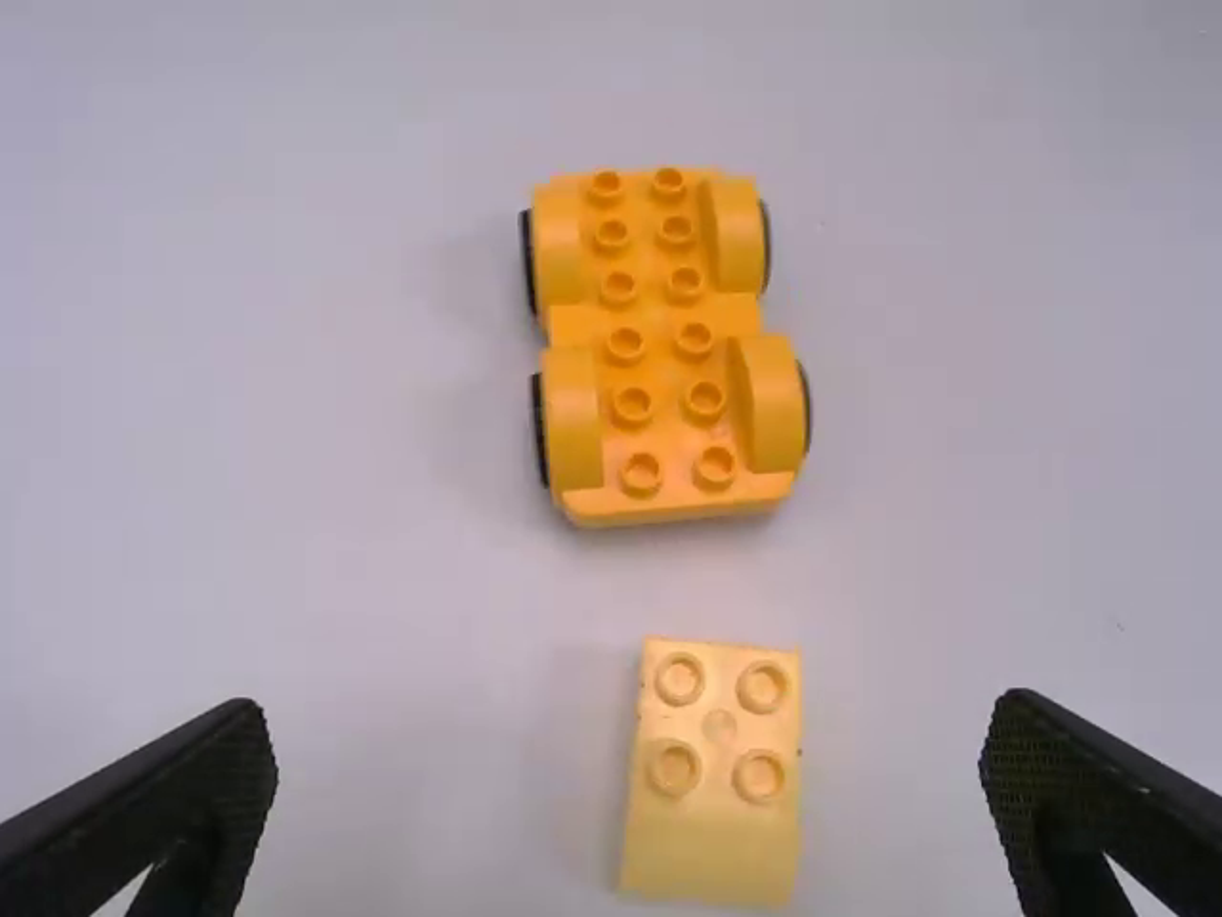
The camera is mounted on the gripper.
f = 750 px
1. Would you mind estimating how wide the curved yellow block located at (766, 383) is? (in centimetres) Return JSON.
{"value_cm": 1.5}
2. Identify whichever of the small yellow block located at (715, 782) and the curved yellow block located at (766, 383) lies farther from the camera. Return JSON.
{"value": "curved yellow block"}
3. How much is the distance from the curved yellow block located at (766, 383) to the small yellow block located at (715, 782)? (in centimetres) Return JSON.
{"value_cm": 7.9}
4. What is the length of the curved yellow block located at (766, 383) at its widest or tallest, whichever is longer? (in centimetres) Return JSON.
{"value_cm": 2.9}
